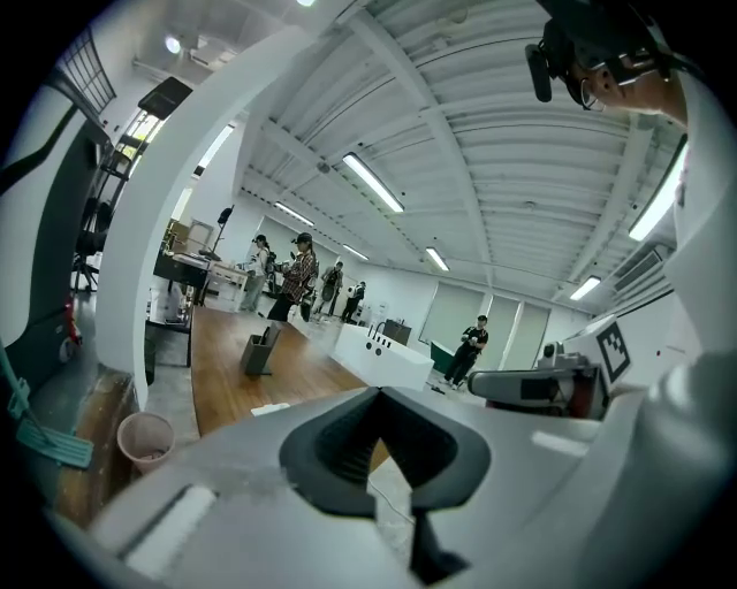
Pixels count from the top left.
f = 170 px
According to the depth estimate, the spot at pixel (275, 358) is 0.60 m from the camera.
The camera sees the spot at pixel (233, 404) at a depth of 0.30 m.
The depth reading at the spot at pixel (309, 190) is 3.36 m.
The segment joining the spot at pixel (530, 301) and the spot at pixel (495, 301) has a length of 0.91 m.
